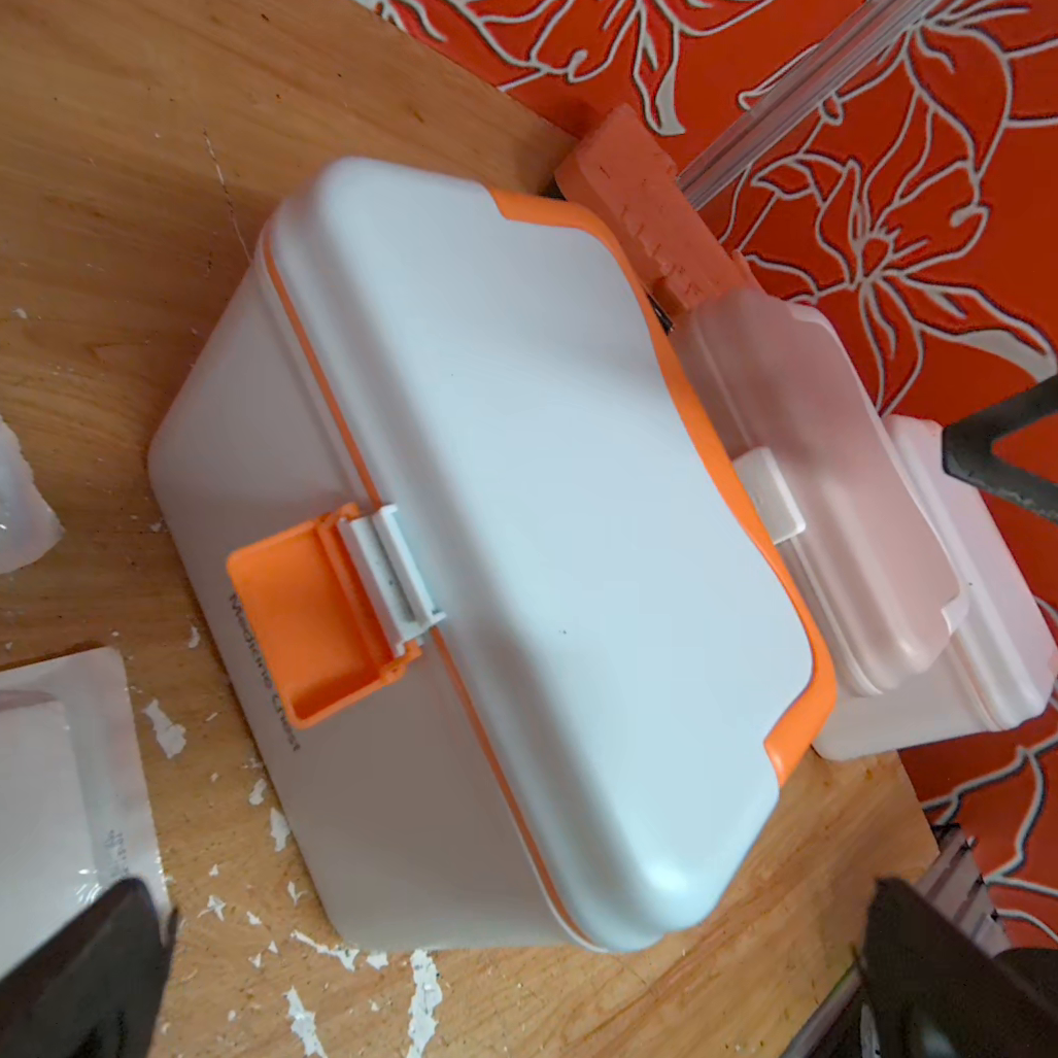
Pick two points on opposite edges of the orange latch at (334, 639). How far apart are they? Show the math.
Actual size ~ 4.5 cm
Endpoints: (288, 530), (360, 699)
Size in pixels = sqrt((360 - 288)**2 + (699 - 530)**2) = 184 px
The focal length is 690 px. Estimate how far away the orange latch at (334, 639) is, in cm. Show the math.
Distance from the camera = focal length * actual size / size in pixels = 690 * 4.5 / 184 = 16.9 cm
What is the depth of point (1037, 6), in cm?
62.8
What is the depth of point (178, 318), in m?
0.311
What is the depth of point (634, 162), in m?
0.612
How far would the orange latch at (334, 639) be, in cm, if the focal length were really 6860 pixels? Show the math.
Distance from the camera = focal length * actual size / size in pixels = 6860 * 4.5 / 184 = 167.8 cm
